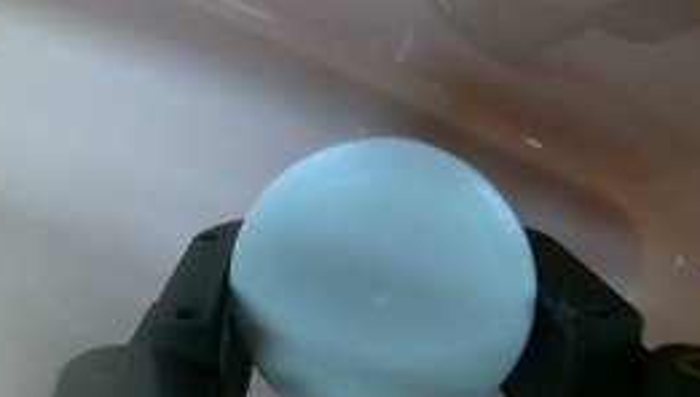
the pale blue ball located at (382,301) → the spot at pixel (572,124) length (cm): 8.5
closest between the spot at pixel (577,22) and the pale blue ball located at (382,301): pale blue ball located at (382,301)
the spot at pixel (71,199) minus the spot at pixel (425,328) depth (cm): 6.6
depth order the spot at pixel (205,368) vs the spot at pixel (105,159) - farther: spot at pixel (105,159)
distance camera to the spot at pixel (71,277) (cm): 14.7
